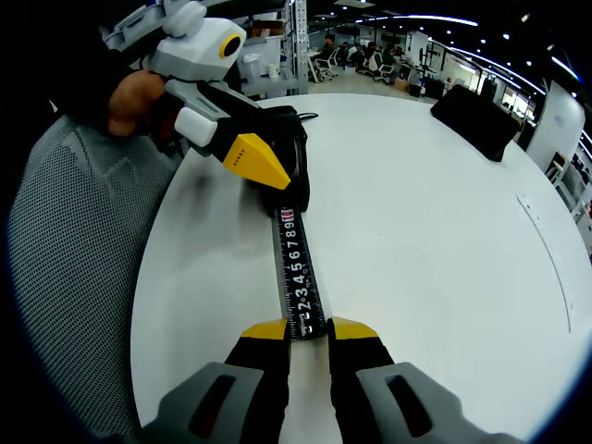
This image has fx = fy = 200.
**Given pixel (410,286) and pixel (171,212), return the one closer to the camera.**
Pixel (410,286)

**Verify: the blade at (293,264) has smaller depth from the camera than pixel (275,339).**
No

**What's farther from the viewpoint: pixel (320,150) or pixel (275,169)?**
Pixel (320,150)

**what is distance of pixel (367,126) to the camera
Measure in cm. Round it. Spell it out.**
Thirty-one centimetres

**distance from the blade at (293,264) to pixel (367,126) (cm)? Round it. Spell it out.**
Twenty-nine centimetres

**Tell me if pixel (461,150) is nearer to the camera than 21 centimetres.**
No

